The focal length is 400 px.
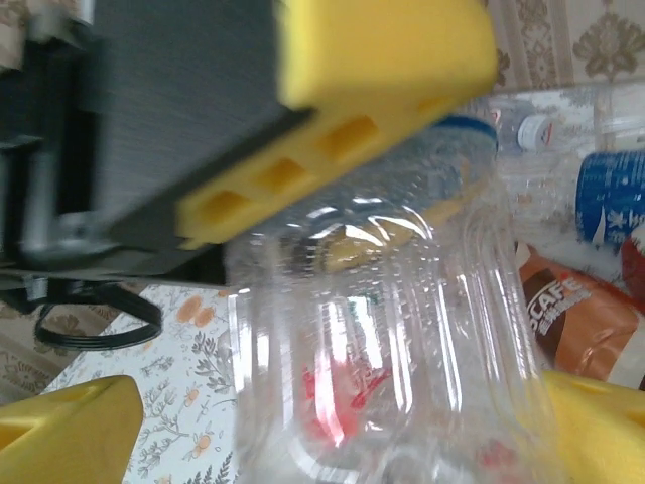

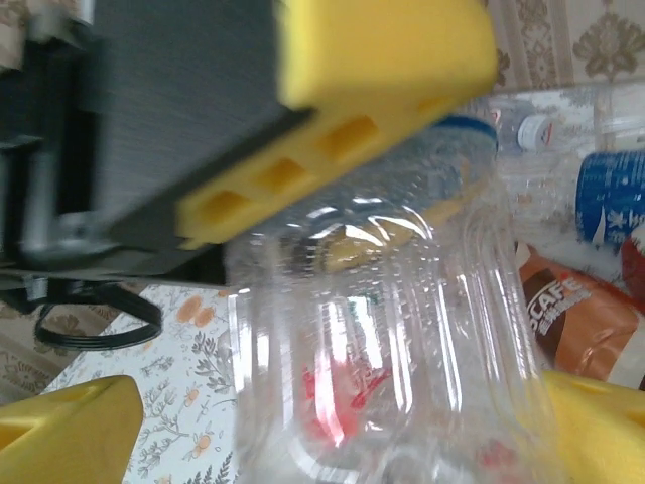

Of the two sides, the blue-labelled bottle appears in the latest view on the right.
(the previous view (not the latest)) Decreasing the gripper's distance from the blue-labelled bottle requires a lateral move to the right.
